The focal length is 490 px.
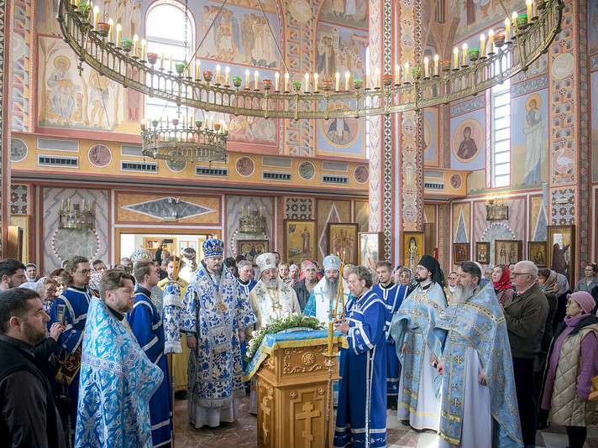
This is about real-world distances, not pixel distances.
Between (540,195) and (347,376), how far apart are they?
40.2 feet

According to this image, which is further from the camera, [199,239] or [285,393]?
[199,239]

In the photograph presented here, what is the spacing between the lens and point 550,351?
16.1 ft

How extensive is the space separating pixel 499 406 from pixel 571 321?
101cm

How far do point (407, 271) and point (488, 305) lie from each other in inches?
96.6

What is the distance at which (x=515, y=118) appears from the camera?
602 inches

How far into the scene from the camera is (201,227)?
45.5ft

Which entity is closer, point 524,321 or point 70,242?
point 524,321

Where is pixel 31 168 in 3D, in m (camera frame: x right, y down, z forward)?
(-5.96, -1.25, 10.86)

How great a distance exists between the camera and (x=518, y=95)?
1521 centimetres

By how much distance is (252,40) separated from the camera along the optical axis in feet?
50.5

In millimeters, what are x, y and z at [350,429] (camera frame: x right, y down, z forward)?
(478, 1898, 4480)

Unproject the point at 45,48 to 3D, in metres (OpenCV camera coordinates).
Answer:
(-6.63, -4.61, 12.75)

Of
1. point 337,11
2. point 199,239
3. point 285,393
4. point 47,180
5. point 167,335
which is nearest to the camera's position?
point 285,393

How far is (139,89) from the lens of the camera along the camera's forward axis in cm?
475

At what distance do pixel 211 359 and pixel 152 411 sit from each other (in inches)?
37.4

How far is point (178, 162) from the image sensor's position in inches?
485

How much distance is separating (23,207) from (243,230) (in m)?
5.60

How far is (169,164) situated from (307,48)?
260 inches

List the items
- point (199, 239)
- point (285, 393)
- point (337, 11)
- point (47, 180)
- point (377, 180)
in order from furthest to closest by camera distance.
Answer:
point (337, 11), point (199, 239), point (47, 180), point (377, 180), point (285, 393)

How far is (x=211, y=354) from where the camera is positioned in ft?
16.5

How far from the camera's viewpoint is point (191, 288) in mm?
5084
